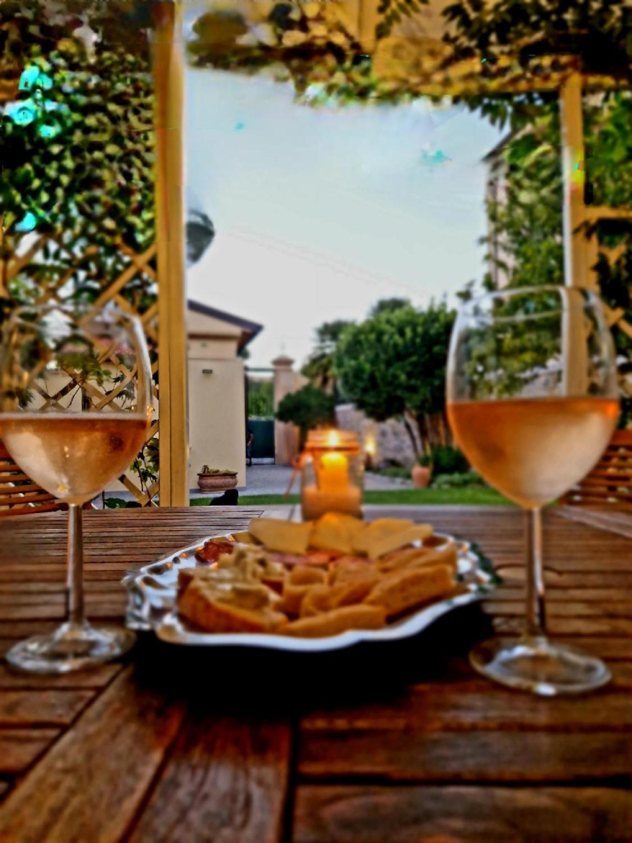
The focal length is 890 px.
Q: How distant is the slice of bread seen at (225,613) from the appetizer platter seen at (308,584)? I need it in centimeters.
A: 7.6
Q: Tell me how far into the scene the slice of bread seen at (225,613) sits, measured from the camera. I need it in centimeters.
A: 57.9
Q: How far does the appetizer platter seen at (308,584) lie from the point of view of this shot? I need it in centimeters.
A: 63.1
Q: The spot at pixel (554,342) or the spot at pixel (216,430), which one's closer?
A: spot at pixel (554,342)
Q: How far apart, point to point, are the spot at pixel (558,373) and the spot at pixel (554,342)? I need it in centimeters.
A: 2.3
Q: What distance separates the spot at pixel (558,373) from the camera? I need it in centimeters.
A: 62.3
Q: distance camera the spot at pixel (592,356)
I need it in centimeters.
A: 62.5
